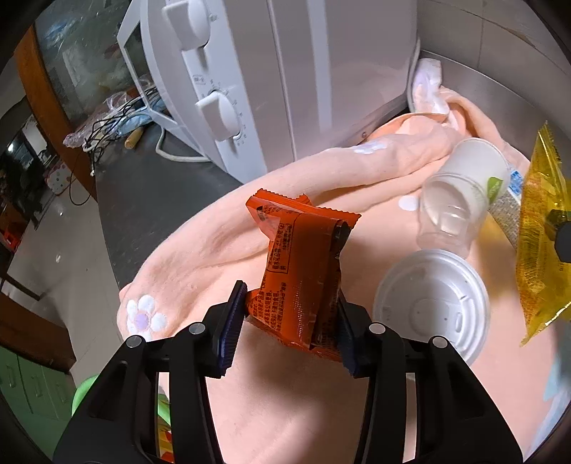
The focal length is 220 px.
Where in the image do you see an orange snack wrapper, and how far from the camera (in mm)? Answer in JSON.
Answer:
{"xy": [300, 271], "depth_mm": 89}

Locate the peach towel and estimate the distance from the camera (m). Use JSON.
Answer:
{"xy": [286, 393], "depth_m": 0.113}

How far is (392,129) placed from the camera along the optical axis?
0.228m

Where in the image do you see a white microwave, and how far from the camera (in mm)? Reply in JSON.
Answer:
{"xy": [268, 82], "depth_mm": 107}

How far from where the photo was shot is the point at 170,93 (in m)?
0.134

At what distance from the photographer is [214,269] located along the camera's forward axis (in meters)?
0.163

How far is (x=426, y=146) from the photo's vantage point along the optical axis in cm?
18.6

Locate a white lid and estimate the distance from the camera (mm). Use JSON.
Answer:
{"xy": [432, 303], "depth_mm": 127}

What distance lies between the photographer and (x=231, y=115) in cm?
12.8

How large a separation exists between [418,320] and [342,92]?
0.182 metres

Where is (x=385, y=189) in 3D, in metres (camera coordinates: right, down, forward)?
(0.090, -0.038, 0.184)

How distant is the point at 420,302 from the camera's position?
0.130m

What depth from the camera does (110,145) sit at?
1.373 ft

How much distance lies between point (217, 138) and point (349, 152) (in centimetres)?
10.6

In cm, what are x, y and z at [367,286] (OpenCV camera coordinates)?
(5.8, 4.1, 14.9)

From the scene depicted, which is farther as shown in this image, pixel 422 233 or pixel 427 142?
pixel 427 142

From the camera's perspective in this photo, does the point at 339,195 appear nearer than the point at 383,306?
No

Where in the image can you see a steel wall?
(500,93)

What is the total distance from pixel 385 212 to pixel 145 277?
8.20 inches

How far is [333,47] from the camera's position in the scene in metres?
0.112

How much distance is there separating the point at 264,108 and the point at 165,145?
0.941 feet

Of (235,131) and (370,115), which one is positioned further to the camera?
(370,115)

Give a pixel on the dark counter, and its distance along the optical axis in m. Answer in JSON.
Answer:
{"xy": [143, 200], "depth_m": 0.250}
